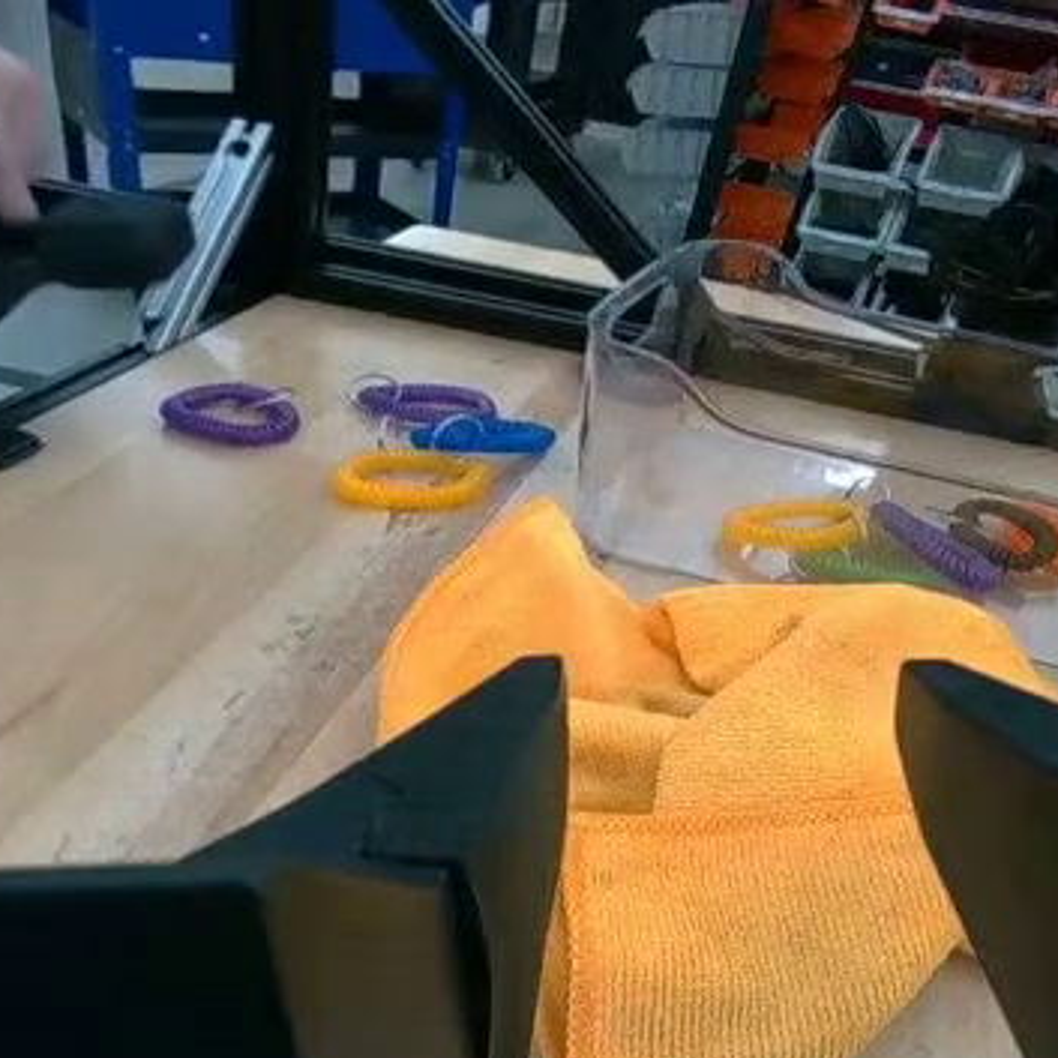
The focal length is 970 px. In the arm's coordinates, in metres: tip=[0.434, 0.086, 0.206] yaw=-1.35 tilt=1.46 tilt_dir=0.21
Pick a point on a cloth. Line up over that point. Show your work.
Cloth: at (756, 927)
Spot straight below the gripper: below the picture
Offset right in the picture ≈ 0.042 m
Offset up in the picture ≈ 0.077 m
Picture right, in the arm's axes = (cos(yaw), sin(yaw)) = (cos(-1.35), sin(-1.35)) = (0.219, -0.976)
Picture up, in the arm's axes = (-sin(yaw), cos(yaw)) = (0.976, 0.219)
Move = offset right × picture right + offset up × picture up = 0.042 × (0.219, -0.976) + 0.077 × (0.976, 0.219) = (0.084, -0.024) m
Goal = tip + move = (0.434, 0.086) + (0.084, -0.024) = (0.518, 0.062) m
Length of the move = √(0.084² + (-0.024)²) = 0.087 m
Already lined up (within 0.02 m)? 0.087 ≥ 0.02, so no
